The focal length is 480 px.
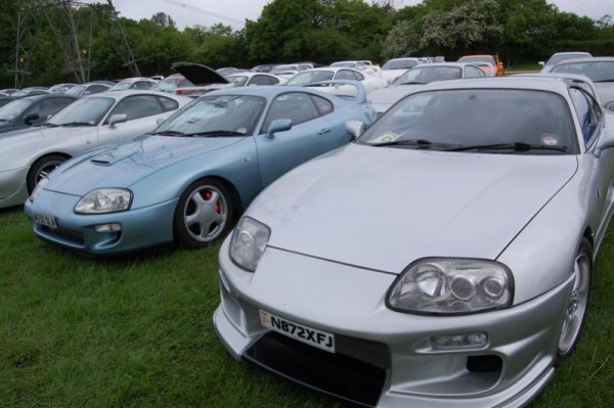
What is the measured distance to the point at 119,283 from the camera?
3.30 m

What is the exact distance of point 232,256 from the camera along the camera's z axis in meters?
2.30

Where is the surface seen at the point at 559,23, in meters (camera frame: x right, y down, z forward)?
(19.87, -14.27, 37.97)

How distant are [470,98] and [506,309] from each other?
181 centimetres

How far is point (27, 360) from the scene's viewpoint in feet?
8.32

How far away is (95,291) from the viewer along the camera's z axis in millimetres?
3201

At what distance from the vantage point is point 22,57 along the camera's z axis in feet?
159

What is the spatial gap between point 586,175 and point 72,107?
20.6 ft

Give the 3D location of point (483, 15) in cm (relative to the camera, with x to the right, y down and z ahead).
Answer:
(1373, -1465, 3750)

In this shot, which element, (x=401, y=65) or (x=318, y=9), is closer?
(x=401, y=65)

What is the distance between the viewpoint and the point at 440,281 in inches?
69.1

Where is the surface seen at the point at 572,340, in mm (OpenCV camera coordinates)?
(1233, 632, 2238)

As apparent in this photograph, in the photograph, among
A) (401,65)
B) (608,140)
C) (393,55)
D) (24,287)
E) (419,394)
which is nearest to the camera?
(419,394)

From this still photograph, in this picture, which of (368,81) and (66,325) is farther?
(368,81)

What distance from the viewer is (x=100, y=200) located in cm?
346

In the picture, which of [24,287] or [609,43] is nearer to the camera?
[24,287]

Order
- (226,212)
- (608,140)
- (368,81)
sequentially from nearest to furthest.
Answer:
(608,140)
(226,212)
(368,81)

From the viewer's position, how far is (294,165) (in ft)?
15.0

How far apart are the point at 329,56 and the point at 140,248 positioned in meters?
44.9

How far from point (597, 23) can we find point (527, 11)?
17.6 feet

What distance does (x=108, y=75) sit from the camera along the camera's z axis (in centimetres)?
5231

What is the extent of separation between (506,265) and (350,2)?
5932 centimetres

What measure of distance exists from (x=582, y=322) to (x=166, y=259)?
2734 millimetres
